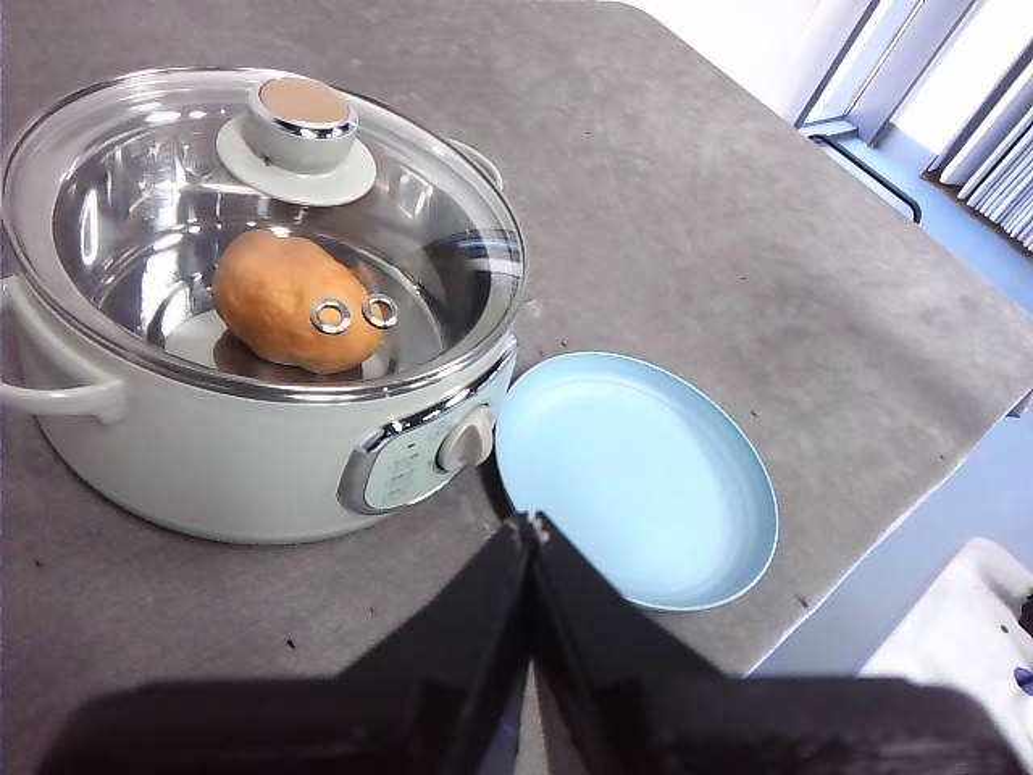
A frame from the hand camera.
[request] Which one would be too big for the other's tight-fitting case, the orange-brown potato or the knob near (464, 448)?
[reply] the orange-brown potato
[request] Is it false that the knob is smaller than the orange-brown potato in real life?
[reply] no
[request] To narrow the gap between the knob and the orange-brown potato by nudging only the orange-brown potato, which side of the orange-brown potato do you touch, right or left, in the camera's view?
[reply] left
[request] If a sideways scanning beam hits the orange-brown potato after the knob, is it travelling toward the left or right?
[reply] left
